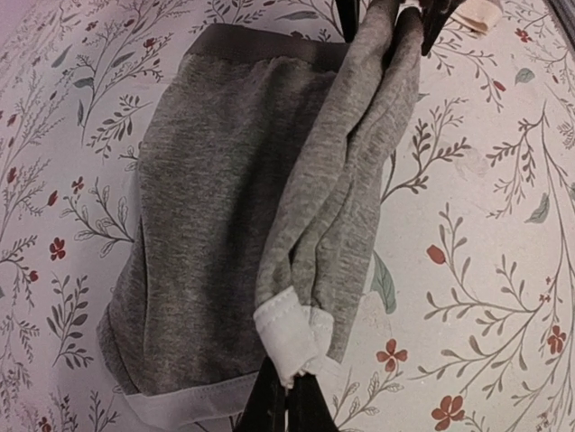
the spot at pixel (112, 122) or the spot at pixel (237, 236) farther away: spot at pixel (112, 122)
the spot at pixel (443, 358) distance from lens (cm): 12.7
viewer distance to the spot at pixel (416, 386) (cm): 12.5
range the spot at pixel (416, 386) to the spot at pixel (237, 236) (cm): 11.7
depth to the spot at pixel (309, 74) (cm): 17.1
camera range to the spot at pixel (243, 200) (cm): 15.7
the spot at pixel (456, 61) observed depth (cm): 17.4
